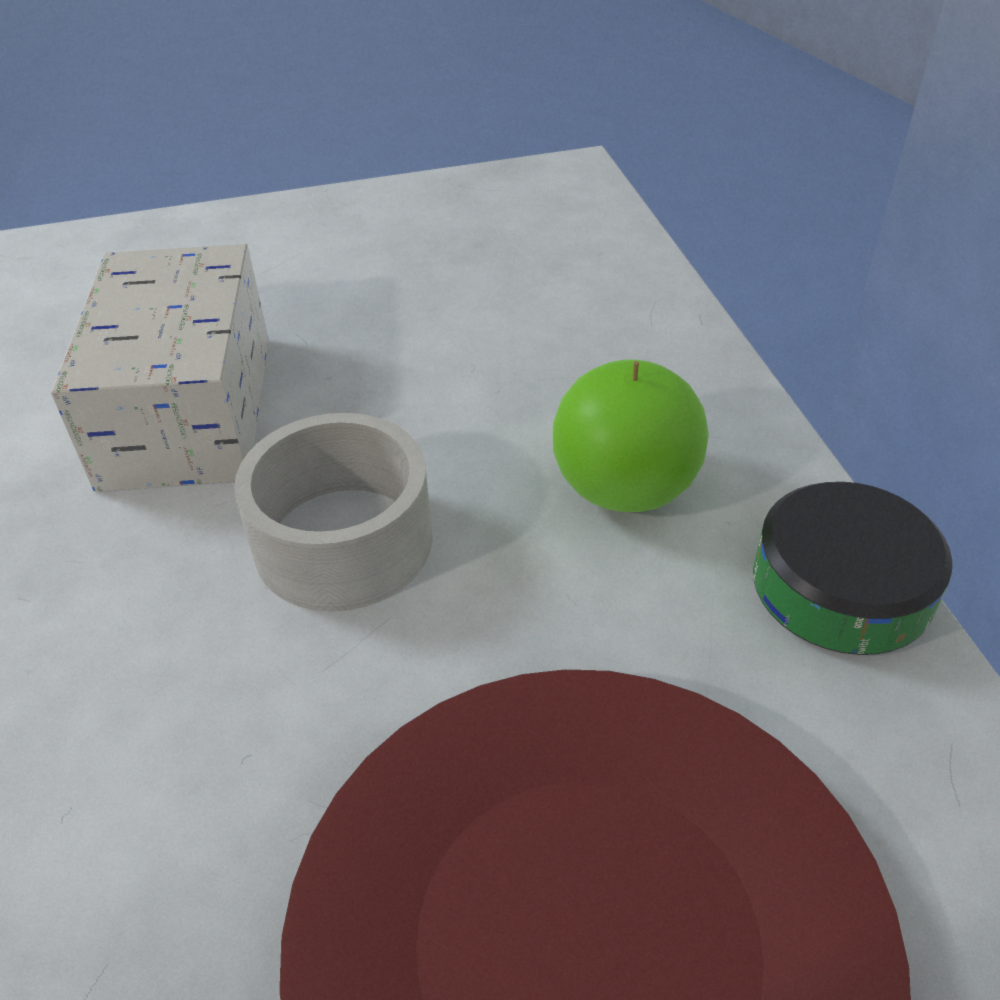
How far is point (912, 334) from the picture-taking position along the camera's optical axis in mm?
956

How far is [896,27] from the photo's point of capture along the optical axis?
2.897m

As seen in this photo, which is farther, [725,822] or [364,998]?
[725,822]

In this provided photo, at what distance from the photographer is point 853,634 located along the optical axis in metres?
0.440

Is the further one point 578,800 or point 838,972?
point 578,800

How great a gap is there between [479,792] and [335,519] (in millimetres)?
180

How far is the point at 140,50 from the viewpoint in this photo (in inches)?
133.00

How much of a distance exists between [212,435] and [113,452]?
2.11 inches

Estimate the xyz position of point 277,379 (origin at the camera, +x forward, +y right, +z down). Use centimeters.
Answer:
(60.8, -13.6, -7.4)

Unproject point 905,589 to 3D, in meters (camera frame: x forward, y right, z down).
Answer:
(0.436, 0.178, 0.039)

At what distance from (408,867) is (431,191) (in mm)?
547

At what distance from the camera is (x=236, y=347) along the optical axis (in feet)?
1.760

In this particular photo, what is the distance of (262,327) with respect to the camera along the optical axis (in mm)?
617

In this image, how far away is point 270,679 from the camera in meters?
0.451

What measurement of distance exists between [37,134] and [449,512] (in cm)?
295.9

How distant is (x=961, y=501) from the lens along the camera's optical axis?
93.2 cm

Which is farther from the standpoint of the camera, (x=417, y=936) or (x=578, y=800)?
(x=578, y=800)

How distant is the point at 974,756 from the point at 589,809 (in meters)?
0.165

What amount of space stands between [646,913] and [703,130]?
9.241 ft

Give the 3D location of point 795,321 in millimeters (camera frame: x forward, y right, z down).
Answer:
(2179, 648, -392)

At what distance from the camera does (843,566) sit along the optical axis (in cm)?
44.6
